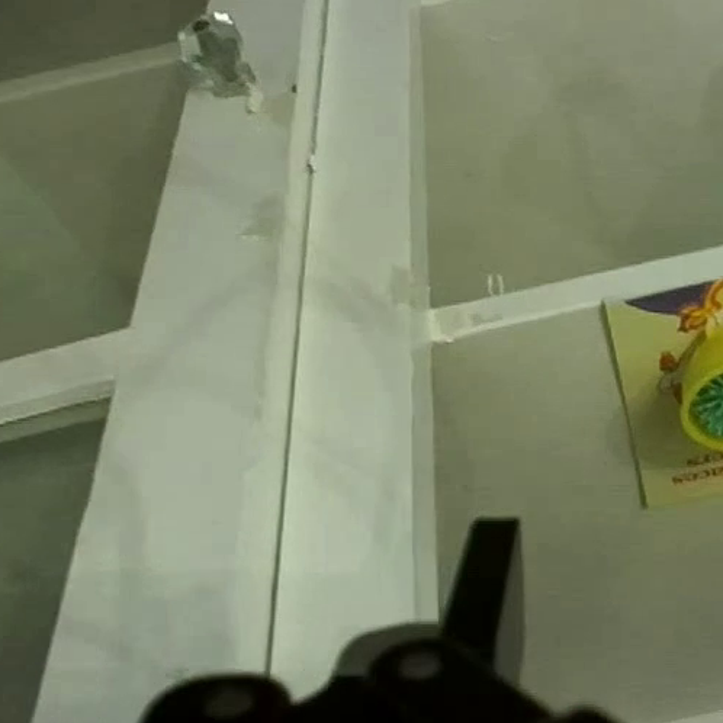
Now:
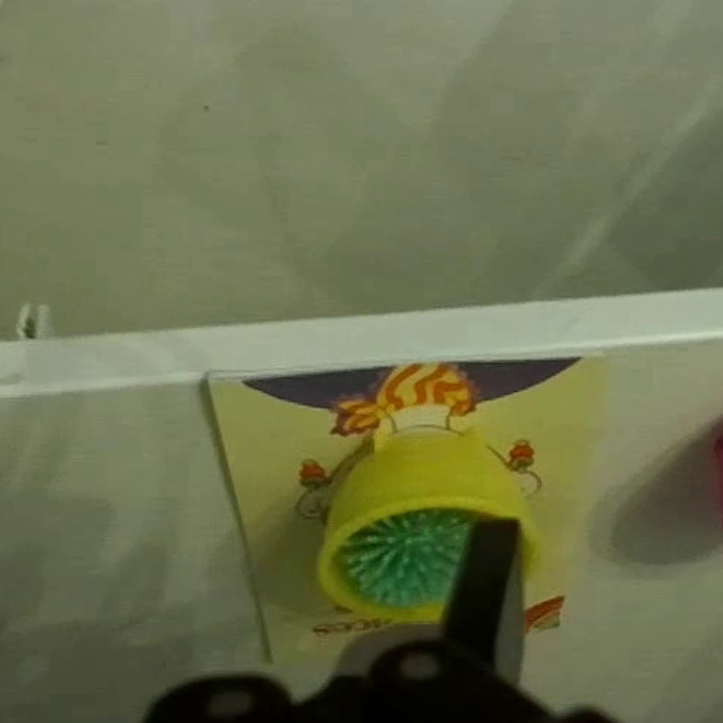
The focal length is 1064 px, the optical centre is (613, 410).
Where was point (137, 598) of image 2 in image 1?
[562, 461]
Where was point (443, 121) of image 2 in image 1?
[708, 114]
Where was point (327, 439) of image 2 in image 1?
[676, 335]
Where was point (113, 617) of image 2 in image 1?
[548, 476]
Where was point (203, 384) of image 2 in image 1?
[602, 306]
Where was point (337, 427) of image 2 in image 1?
[681, 326]
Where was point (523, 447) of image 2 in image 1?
out of view
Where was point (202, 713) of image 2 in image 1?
on the gripper
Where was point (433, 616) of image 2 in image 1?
out of view
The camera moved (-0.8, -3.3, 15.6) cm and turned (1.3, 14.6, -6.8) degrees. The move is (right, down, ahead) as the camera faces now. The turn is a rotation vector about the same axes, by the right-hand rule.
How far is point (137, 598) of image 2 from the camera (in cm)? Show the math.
Same point in image 1: (562, 461)
Lens distortion: small
Corrected for the turn = (562, 461) rotated by (-1.3, -14.6, 6.8) degrees = (273, 465)
Shift in x = 273 − 137 = 136 px
Pixels from centre = 273 − 613 = -340 px
Depth = (focal length × move right − pixels from centre × move ahead) ÷ shift = (1064 × (-0.8) − (-340) × 15.6) ÷ 136 = (-851.2 − (-5304)) ÷ 136 = 4452.8 ÷ 136 = 32.7 cm
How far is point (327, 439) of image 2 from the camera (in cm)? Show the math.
Same point in image 1: (676, 335)
Lens distortion: small
Corrected for the turn = (676, 335) rotated by (-1.3, -14.6, 6.8) degrees = (410, 350)
Shift in y = 350 − 439 = -89 px
Pixels from centre = 350 − 410 = -60 px
Depth = (focal length × move down − pixels from centre × move ahead) ÷ shift = (1064 × (-3.3) − (-60) × 15.6) ÷ (-89) = (-3511.2 − (-936)) ÷ (-89) = -2575.2 ÷ (-89) = 28.9 cm
